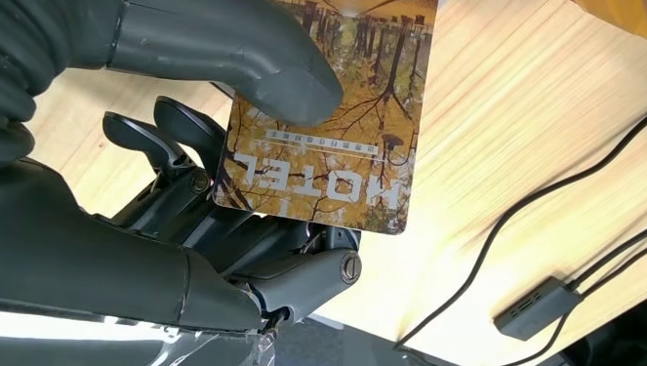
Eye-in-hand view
Farther one, point (373,267) or point (593,317)?
point (593,317)
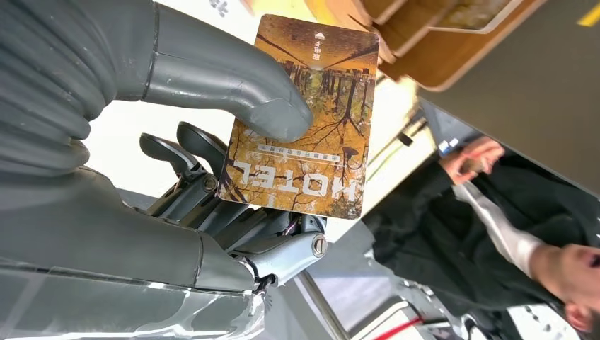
Farther one, point (555,27) or point (576,139)?
point (555,27)
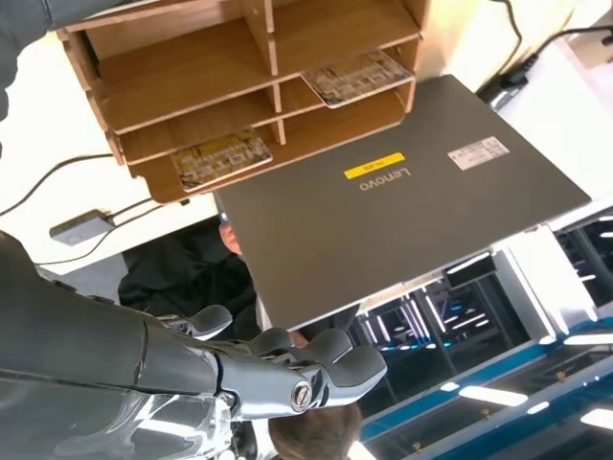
Farther one, point (589,400) or the cards at (220,156)?
point (589,400)
